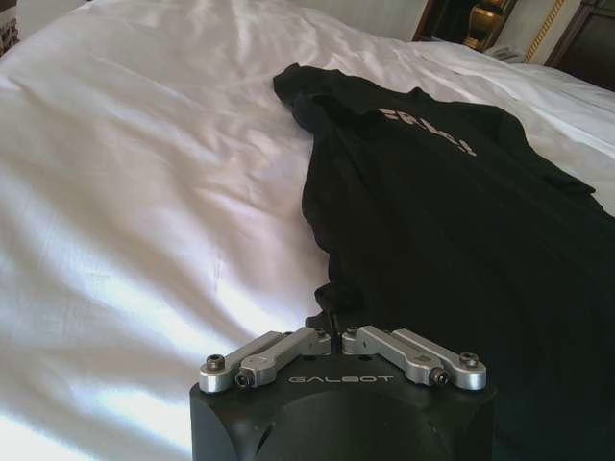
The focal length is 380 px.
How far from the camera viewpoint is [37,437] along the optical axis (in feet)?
0.483

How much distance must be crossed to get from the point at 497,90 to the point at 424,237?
1.019m

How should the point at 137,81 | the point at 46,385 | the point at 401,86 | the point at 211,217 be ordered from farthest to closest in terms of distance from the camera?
the point at 401,86
the point at 137,81
the point at 211,217
the point at 46,385

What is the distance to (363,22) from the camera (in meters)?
3.444

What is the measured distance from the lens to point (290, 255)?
0.883 feet

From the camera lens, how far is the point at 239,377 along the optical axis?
0.411ft

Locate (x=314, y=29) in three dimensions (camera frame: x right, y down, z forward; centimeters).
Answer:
(1.6, -57.1, 104.2)

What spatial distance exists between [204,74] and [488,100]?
2.480 ft

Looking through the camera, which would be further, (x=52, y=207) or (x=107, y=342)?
(x=52, y=207)

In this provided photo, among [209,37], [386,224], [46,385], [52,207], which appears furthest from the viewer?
[209,37]

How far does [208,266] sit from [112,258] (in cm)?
5.4

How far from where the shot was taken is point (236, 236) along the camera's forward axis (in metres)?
0.264

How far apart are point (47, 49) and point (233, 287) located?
289mm

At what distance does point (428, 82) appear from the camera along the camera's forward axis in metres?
0.919

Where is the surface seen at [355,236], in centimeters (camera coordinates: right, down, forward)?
(3.5, 0.1, 28.8)

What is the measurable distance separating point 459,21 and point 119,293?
401.0 centimetres

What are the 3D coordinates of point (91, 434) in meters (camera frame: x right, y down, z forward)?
(-0.090, 0.083, 0.156)

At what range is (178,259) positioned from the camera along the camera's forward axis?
231 millimetres

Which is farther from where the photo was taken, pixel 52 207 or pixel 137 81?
pixel 137 81

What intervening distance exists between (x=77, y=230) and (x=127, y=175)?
0.065 meters

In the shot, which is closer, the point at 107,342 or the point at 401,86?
the point at 107,342

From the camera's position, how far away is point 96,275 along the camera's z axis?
0.201 metres

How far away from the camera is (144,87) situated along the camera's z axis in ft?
1.192
